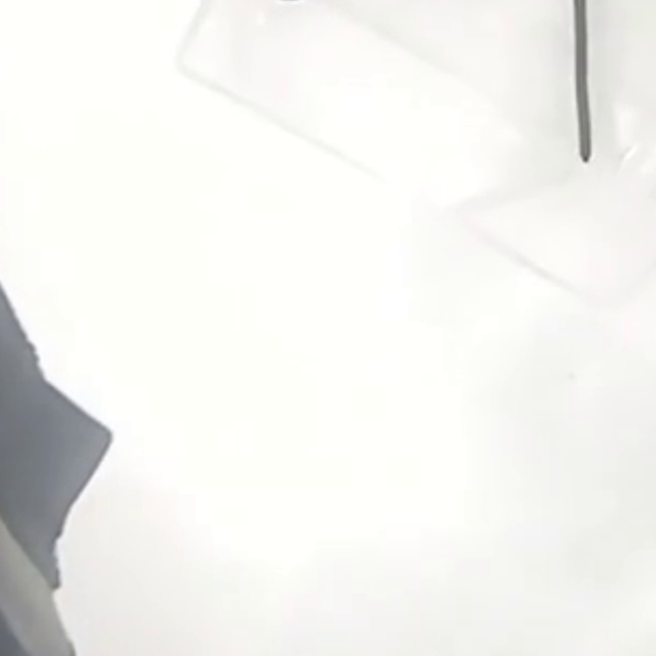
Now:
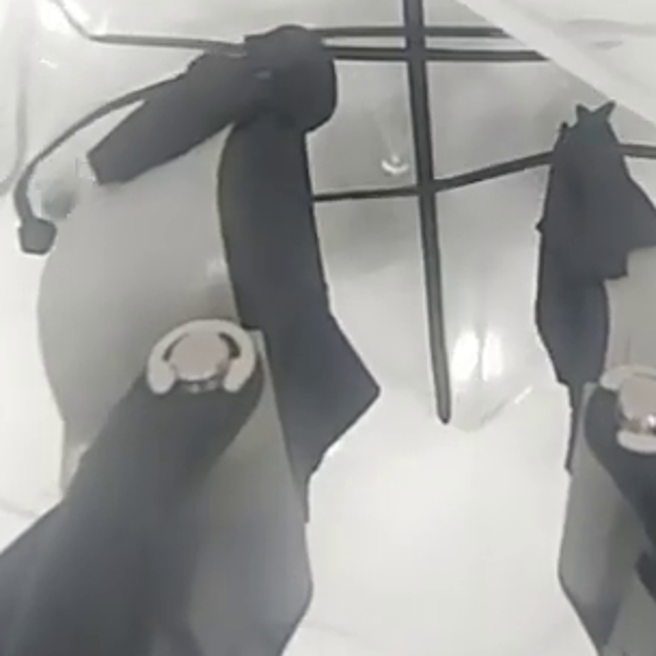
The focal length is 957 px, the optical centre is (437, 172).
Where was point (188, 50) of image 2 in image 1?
out of view
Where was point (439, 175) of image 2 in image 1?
out of view
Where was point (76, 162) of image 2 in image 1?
out of view
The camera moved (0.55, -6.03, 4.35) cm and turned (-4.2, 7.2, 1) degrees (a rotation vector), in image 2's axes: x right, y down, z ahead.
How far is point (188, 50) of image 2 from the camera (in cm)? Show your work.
Match in image 1: out of view, so can't triangulate
Depth ≈ 13.0 cm
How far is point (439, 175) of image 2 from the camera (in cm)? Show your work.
Match in image 1: out of view, so can't triangulate
Depth ≈ 13.9 cm
